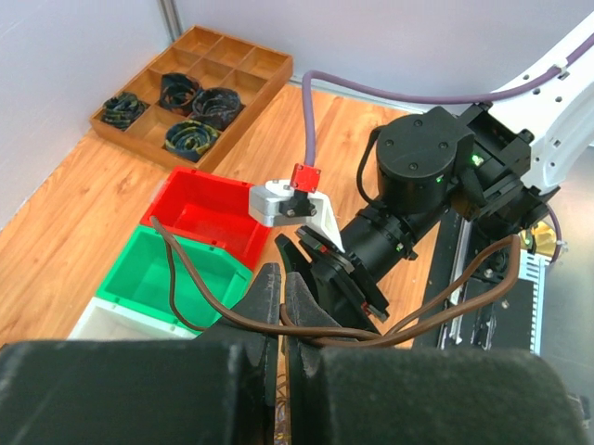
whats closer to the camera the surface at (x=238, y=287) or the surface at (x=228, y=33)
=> The surface at (x=238, y=287).
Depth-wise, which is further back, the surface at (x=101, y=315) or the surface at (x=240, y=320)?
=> The surface at (x=101, y=315).
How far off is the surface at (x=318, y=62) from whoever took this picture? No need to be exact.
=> Approximately 890 mm.
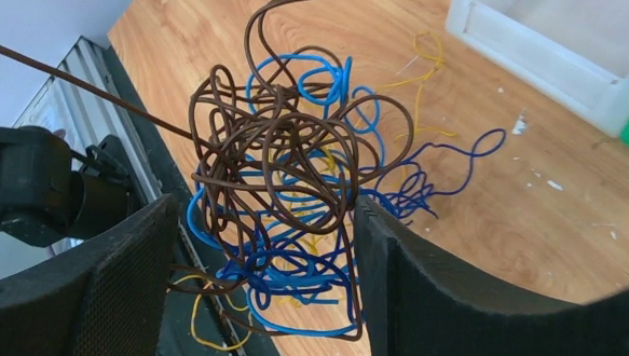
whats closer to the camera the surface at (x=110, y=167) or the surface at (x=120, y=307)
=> The surface at (x=120, y=307).
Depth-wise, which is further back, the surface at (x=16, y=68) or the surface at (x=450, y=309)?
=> The surface at (x=16, y=68).
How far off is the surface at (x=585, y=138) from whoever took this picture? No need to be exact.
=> Approximately 275 mm.
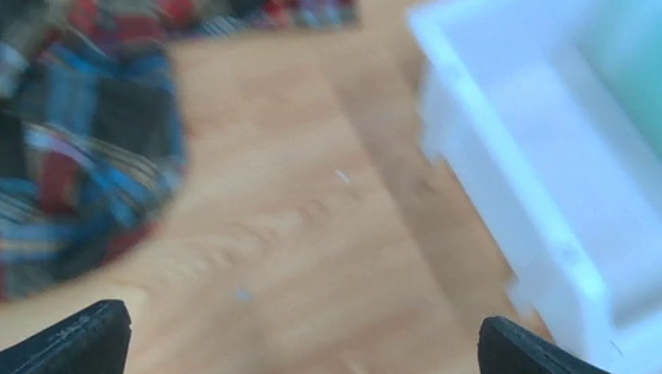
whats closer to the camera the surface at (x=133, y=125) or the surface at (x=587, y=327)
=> The surface at (x=587, y=327).
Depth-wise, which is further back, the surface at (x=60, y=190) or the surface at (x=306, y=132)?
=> The surface at (x=306, y=132).
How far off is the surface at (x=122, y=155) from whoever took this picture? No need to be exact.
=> Approximately 314 mm.
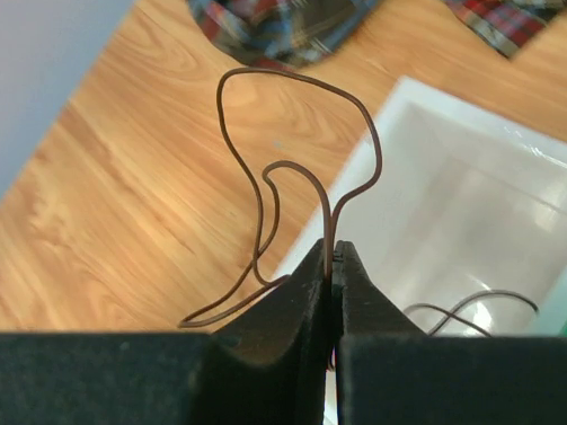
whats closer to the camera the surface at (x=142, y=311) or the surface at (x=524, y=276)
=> The surface at (x=524, y=276).
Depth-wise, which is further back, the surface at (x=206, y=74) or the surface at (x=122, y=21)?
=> The surface at (x=122, y=21).
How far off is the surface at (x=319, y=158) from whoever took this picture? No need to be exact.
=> Approximately 344 mm.
